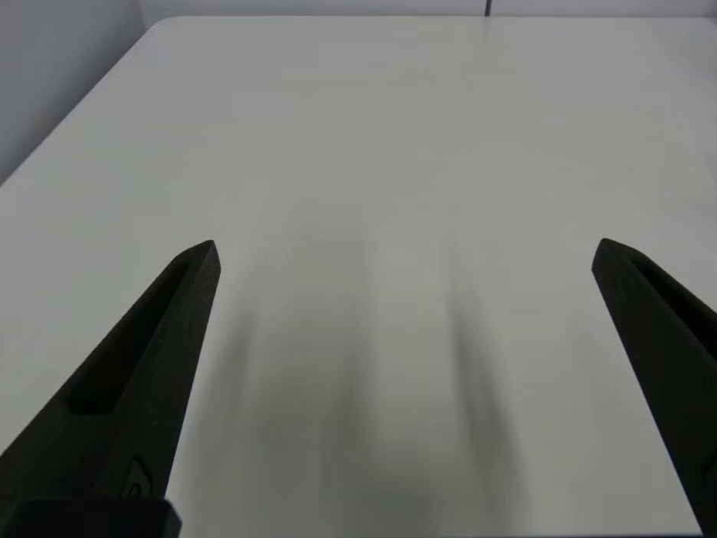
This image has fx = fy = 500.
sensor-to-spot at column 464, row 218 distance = 30.3 cm
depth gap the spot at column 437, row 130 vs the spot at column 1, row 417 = 16.8 cm
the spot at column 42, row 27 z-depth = 41.5 cm
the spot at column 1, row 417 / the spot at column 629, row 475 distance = 25.8 cm
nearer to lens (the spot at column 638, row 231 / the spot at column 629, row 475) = The spot at column 629, row 475
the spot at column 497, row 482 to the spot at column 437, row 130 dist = 27.1 cm
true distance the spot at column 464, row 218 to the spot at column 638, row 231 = 10.3 cm
